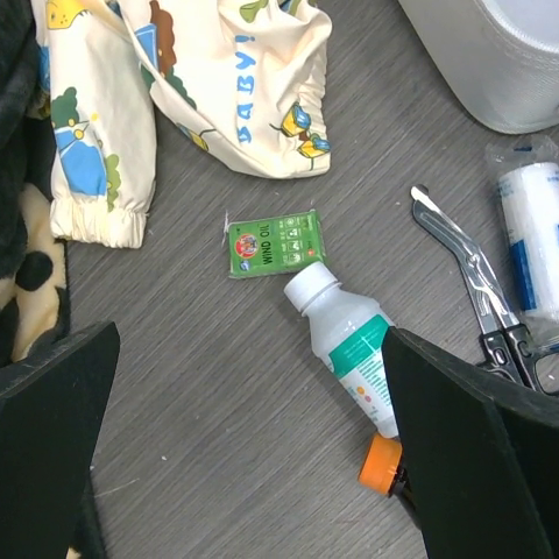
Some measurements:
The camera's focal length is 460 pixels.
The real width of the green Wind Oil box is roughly 3.4 cm.
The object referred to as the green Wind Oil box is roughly 5.8 cm long.
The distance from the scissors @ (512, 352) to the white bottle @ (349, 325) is 9.7 cm.
